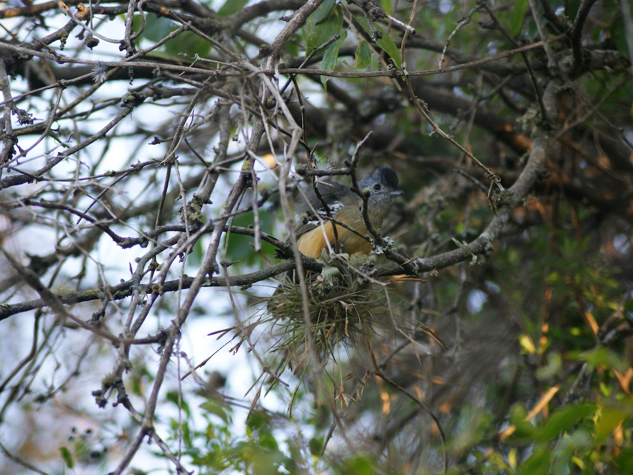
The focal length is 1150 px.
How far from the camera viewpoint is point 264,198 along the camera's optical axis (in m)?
3.96

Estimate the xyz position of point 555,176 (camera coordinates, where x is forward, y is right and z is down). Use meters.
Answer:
(8.99, 1.88, -0.48)

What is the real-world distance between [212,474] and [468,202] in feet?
13.1

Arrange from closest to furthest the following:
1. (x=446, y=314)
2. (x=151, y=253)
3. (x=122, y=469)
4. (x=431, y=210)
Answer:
(x=122, y=469)
(x=151, y=253)
(x=446, y=314)
(x=431, y=210)

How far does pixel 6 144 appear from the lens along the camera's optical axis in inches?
181

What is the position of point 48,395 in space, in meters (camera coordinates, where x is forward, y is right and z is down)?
(6.88, -1.61, 0.95)

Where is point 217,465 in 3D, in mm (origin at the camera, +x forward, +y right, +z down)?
(6086, -524, 1208)

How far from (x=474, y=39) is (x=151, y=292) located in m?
5.76

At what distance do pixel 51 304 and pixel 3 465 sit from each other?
32.0ft

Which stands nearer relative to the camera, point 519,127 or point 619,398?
point 619,398

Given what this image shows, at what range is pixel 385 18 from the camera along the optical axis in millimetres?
5353

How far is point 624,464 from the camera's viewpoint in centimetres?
465

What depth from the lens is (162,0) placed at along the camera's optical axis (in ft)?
22.6

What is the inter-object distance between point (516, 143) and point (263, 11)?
9.50 ft

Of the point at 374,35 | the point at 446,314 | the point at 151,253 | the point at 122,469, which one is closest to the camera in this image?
the point at 122,469

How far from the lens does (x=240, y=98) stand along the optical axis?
4.15m

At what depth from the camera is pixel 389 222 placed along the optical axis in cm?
968

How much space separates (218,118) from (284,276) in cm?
173

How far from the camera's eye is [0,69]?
5.21 metres

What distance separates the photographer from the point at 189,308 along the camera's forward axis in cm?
343

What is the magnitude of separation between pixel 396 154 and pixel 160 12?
3726mm

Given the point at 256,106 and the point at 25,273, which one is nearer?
the point at 25,273
